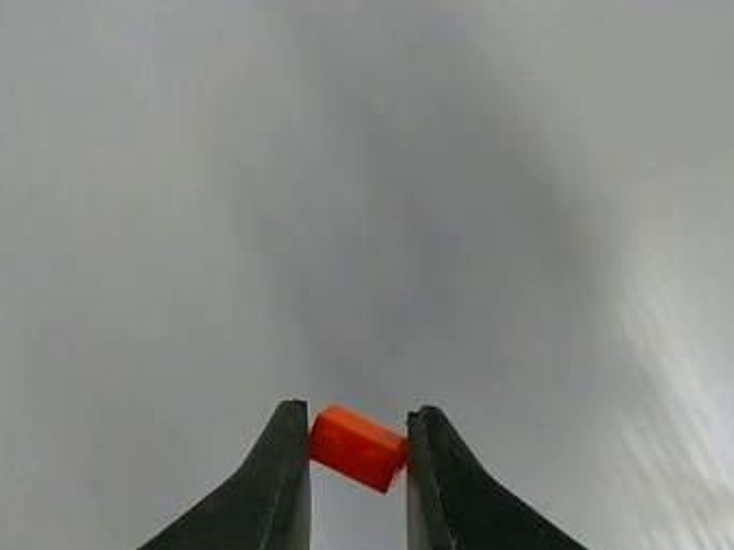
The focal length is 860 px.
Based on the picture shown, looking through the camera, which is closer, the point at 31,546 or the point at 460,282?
the point at 460,282

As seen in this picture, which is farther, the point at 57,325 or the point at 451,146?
the point at 57,325

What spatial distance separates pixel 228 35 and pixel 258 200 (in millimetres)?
56

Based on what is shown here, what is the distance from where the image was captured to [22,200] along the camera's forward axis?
301 millimetres

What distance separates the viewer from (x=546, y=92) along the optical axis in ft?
0.865

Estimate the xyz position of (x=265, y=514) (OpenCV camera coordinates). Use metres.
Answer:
(-0.011, 0.026, 0.093)

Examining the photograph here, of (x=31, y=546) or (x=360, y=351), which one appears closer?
(x=360, y=351)

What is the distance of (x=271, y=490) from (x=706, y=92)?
20.7cm

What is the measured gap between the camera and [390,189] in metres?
0.274

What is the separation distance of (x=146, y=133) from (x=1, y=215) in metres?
0.062

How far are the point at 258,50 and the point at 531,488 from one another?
0.166 m

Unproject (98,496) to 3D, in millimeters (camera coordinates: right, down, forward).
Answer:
(-93, 77, 293)

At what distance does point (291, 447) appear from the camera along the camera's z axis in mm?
118

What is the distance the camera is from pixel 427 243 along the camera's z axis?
27.1 centimetres

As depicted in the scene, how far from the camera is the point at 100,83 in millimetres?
295

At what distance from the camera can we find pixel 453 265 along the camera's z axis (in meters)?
0.269

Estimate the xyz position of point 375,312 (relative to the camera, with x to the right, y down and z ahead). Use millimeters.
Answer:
(3, 12, 274)

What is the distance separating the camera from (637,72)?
25.8 cm

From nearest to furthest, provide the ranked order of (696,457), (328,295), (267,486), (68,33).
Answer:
(267,486)
(696,457)
(328,295)
(68,33)

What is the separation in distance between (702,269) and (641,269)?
0.69 inches

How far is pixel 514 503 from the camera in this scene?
96 millimetres

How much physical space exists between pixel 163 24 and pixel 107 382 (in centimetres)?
12.3

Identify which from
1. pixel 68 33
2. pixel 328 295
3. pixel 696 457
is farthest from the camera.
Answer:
pixel 68 33
